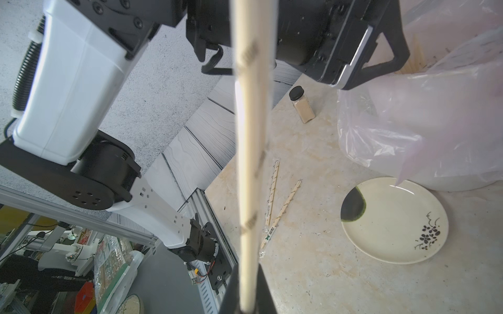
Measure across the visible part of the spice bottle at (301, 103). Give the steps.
Actual span: about 11.0 cm
Opposite edges: (293, 87), (309, 120)
Span in the image = sqrt((309 - 293)^2 + (120 - 87)^2) = 37 px
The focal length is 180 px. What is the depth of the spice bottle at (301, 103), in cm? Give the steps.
Depth = focal length * actual span / span in the image = 180 * 11.0 / 37 = 53.5 cm
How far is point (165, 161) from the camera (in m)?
0.650
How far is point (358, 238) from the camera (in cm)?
33.1
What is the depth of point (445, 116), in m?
0.168
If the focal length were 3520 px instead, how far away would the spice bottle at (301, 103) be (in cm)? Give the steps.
Depth = focal length * actual span / span in the image = 3520 * 11.0 / 37 = 1046.5 cm
